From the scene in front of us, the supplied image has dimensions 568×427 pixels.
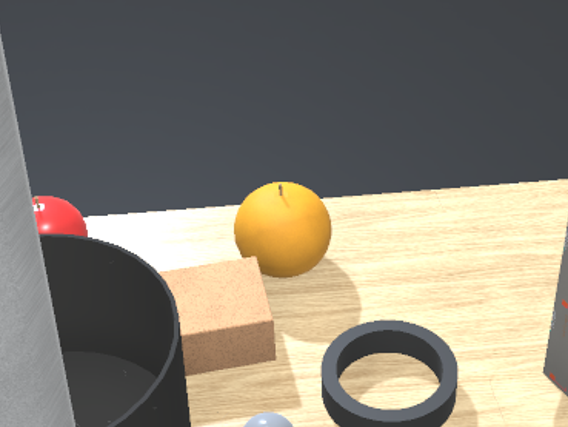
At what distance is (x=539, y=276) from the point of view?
888mm

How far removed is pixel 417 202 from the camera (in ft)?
3.170

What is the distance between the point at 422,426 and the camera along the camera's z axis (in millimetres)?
759

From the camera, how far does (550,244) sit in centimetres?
91.7

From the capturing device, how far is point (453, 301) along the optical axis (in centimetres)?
87.0

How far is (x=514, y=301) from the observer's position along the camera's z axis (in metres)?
0.867

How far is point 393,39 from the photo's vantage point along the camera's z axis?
115.25 inches

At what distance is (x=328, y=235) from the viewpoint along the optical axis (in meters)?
0.875

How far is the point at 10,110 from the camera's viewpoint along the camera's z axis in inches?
12.90
